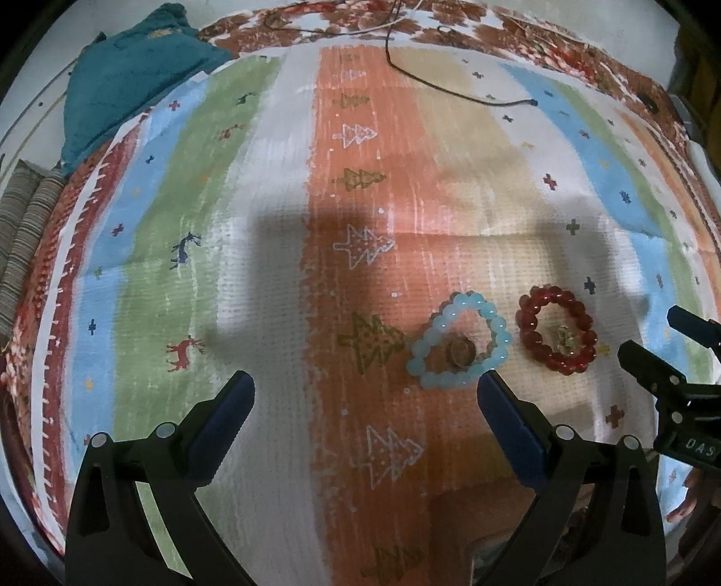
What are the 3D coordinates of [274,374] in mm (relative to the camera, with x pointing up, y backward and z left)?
(-47, -157, 55)

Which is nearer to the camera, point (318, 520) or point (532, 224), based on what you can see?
point (318, 520)

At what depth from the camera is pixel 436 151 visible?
0.743 feet

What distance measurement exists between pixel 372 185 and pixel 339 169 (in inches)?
1.32

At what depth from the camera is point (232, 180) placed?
211 mm

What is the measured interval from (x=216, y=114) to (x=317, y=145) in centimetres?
18.0

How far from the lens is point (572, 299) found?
0.174m

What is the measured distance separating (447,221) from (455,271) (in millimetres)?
41

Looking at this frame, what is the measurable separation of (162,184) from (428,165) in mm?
276

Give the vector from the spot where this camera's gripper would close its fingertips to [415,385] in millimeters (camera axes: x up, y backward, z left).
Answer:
(-17, -26, -30)

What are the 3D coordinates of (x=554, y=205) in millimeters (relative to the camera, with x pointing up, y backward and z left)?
(86, -204, -176)

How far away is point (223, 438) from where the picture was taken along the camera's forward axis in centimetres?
7.8

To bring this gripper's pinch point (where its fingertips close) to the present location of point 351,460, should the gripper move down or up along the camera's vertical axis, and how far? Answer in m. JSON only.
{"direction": "down", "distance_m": 0.056}

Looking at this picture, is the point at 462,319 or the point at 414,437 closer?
the point at 414,437

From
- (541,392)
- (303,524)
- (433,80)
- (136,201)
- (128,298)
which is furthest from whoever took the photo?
(433,80)

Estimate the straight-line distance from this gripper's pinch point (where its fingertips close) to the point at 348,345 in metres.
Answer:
0.035

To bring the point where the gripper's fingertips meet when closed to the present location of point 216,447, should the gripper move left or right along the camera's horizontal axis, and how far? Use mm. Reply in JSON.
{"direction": "left", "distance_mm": 48}

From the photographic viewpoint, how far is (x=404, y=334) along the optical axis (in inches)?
6.63

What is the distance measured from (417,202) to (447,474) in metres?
0.192

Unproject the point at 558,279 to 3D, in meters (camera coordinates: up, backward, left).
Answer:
(0.014, -0.182, -0.154)

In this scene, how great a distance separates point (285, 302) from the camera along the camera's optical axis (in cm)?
17.3

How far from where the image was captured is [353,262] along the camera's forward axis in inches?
7.29

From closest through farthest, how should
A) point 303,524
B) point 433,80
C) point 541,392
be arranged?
point 303,524 < point 541,392 < point 433,80

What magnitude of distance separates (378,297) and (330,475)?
113mm

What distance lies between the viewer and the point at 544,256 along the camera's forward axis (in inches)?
7.42

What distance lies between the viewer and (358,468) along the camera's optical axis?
0.134 meters

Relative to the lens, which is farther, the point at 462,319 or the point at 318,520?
the point at 462,319
